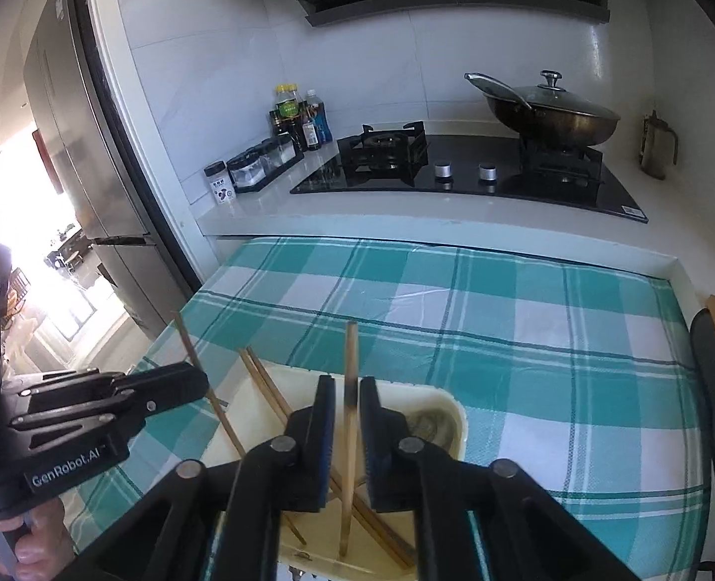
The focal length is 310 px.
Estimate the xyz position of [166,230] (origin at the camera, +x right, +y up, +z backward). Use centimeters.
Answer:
(-48.4, 15.8, -66.1)

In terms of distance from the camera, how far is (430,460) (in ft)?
0.24

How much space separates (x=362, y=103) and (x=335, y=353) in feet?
2.87

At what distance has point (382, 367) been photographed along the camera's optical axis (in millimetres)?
345

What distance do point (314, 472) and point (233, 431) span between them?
0.469 ft

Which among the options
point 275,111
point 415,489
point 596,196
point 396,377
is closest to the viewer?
point 415,489

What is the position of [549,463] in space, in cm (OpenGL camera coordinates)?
(18.6, -16.2, -21.6)

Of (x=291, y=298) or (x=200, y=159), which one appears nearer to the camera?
(x=291, y=298)

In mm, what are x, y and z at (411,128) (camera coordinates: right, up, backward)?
(143, 420, -711)

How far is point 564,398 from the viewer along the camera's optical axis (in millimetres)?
261

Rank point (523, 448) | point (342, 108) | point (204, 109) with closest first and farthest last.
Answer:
point (523, 448) < point (204, 109) < point (342, 108)

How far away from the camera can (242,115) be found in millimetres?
760

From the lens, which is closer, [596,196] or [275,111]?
[596,196]

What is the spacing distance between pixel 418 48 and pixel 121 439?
1039mm

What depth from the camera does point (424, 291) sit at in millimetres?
421

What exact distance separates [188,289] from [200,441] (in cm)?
63.8

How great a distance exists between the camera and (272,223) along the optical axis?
60.5 cm

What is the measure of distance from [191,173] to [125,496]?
27.80 inches

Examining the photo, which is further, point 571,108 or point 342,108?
point 342,108

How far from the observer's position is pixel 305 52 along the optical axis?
2.635 ft

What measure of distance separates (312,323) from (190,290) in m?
0.59

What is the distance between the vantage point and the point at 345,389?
126 millimetres

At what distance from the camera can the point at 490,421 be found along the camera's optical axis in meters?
0.27
